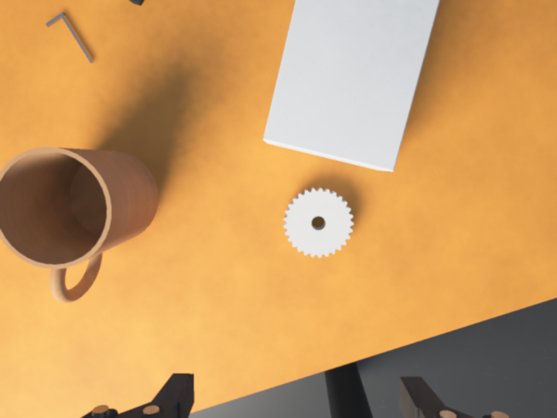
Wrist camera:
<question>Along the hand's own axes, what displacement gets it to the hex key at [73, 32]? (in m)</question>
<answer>0.185 m left / 0.194 m up / 0.225 m forward</answer>
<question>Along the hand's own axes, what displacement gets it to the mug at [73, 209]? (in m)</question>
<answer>0.191 m left / 0.044 m up / 0.226 m forward</answer>
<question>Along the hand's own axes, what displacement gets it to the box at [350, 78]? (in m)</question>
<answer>0.040 m right / 0.143 m up / 0.165 m forward</answer>
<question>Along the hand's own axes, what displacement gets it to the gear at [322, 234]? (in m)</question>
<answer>0.025 m right / 0.025 m up / 0.211 m forward</answer>
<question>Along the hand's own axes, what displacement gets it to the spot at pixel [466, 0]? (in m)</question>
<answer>0.142 m right / 0.217 m up / 0.224 m forward</answer>
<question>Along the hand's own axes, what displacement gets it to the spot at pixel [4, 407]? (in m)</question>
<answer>0.269 m left / 0.143 m down / 0.234 m forward</answer>
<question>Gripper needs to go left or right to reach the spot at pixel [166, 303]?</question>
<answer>left</answer>
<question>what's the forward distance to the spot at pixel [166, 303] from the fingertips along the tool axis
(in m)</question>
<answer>around 0.231 m</answer>
